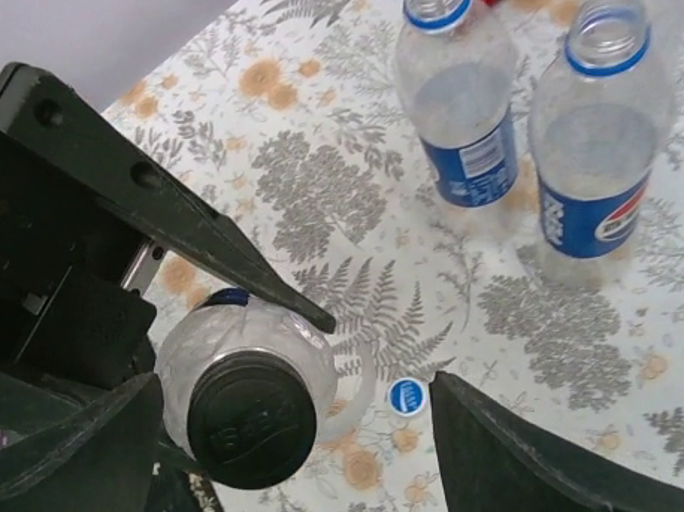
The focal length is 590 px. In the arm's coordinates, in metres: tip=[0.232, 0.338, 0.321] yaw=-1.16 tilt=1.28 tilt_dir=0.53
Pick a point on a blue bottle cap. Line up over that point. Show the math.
Blue bottle cap: at (406, 397)
Going straight down, the gripper lands at: (296, 386)
Gap right in the picture ~ -0.029 m, ignoring height (the point only appears right of the landing spot because of the viewpoint)
Gap up in the picture ~ 0.063 m
Picture right, in the arm's axes = (cos(yaw), sin(yaw)) = (cos(-1.16), sin(-1.16)) = (0.399, -0.917)
Picture up, in the arm's axes = (-sin(yaw), cos(yaw)) = (0.917, 0.399)
Move = gap right * picture right + gap up * picture up = -0.029 * (0.399, -0.917) + 0.063 * (0.917, 0.399) = (0.046, 0.052) m
Target = tip + move = (0.232, 0.338) + (0.046, 0.052) = (0.278, 0.390) m
Distance to move = sqrt(0.046**2 + 0.052**2) = 0.069 m
Lined up before the move (within 0.02 m)? 0.069 >= 0.02, so no
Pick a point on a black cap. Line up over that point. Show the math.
Black cap: at (253, 423)
Going straight down, the gripper lands at: (296, 386)
Gap right in the picture ~ -0.010 m
Gap up in the picture ~ -0.010 m
Picture right, in the arm's axes = (cos(yaw), sin(yaw)) = (cos(-1.16), sin(-1.16)) = (0.399, -0.917)
Picture up, in the arm's axes = (-sin(yaw), cos(yaw)) = (0.917, 0.399)
Move = gap right * picture right + gap up * picture up = -0.010 * (0.399, -0.917) + (-0.010) * (0.917, 0.399) = (-0.013, 0.005) m
Target = tip + move = (0.232, 0.338) + (-0.013, 0.005) = (0.219, 0.343) m
Distance to move = sqrt((-0.013)**2 + 0.005**2) = 0.014 m
Lined up before the move (within 0.02 m)? 0.014 < 0.02, so yes
